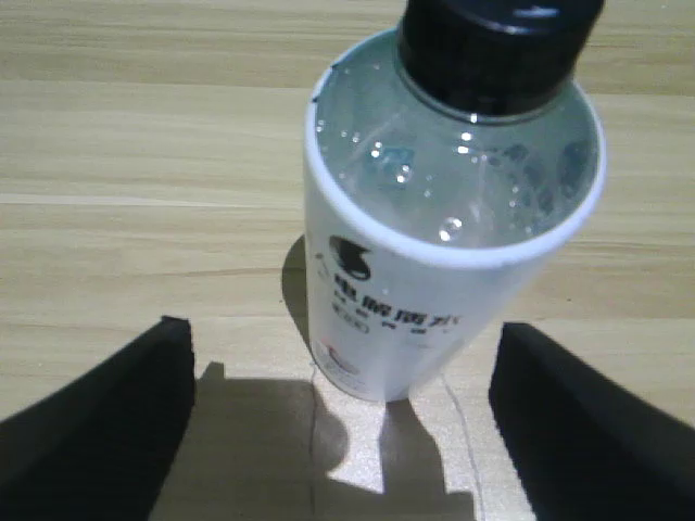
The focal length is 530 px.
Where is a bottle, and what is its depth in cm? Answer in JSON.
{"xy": [454, 145], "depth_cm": 9.7}
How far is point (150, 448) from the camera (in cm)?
9.9
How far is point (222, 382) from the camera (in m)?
0.236
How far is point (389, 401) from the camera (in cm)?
23.5
